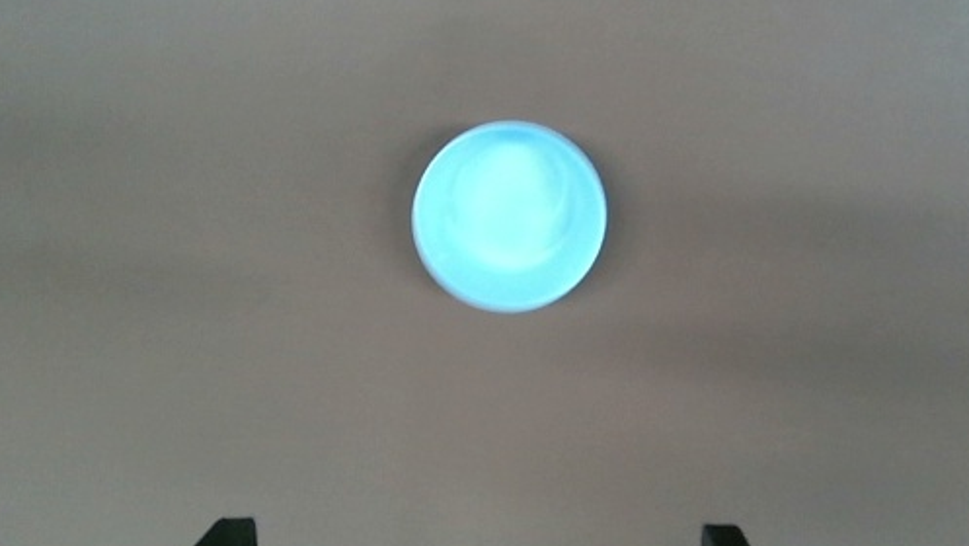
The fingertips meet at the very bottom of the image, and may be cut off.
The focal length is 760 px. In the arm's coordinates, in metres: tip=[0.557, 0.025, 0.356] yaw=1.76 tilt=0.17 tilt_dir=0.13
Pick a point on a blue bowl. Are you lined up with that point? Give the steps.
Blue bowl: at (511, 213)
Going straight down, the gripper lands at: (518, 202)
Error right in the picture: about -0.005 m
Error up in the picture: about -0.008 m
Picture right, in the arm's axes = (cos(yaw), sin(yaw)) = (cos(1.76), sin(1.76)) = (-0.188, 0.982)
Picture up, in the arm's axes = (-sin(yaw), cos(yaw)) = (-0.982, -0.188)
Move = error right * picture right + error up * picture up = -0.005 * (-0.188, 0.982) + (-0.008) * (-0.982, -0.188) = (0.009, -0.003) m
New position = tip + move = (0.557, 0.025) + (0.009, -0.003) = (0.566, 0.022) m
Length of the move = sqrt(0.009^2 + (-0.003)^2) = 0.009 m
Lined up (within 0.02 m)? 0.009 < 0.02, so yes
